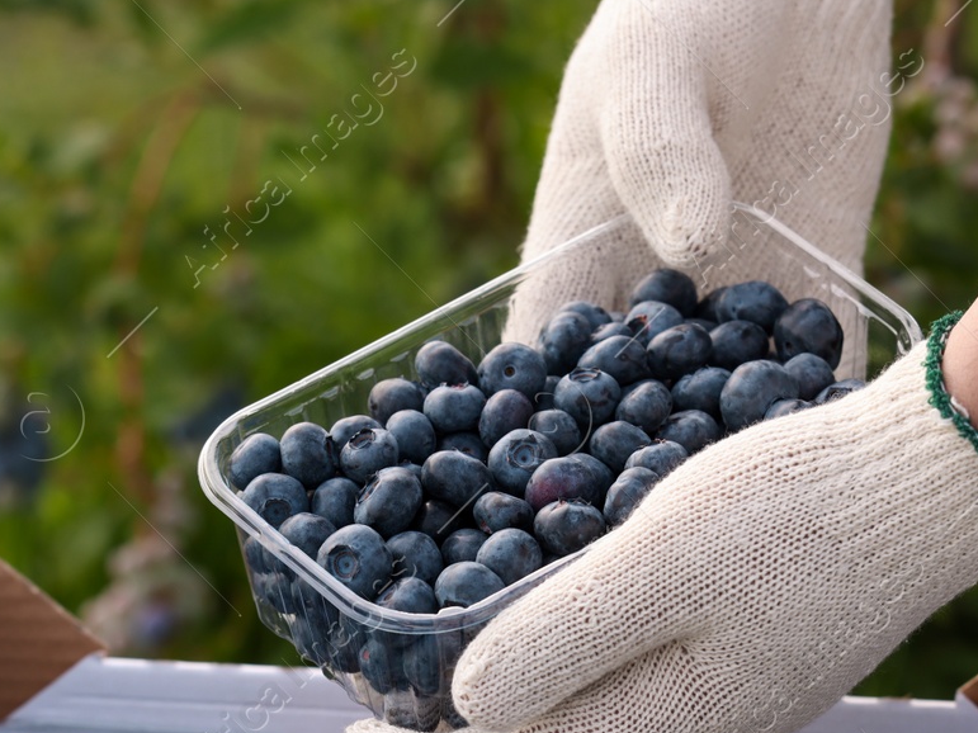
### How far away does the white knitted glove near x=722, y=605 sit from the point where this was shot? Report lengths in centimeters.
About 74.0 cm from the camera.

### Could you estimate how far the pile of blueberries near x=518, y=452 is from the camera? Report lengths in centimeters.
Estimated at 77.1 cm.

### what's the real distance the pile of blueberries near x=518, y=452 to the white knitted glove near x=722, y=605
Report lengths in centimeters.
6.8 cm or so.

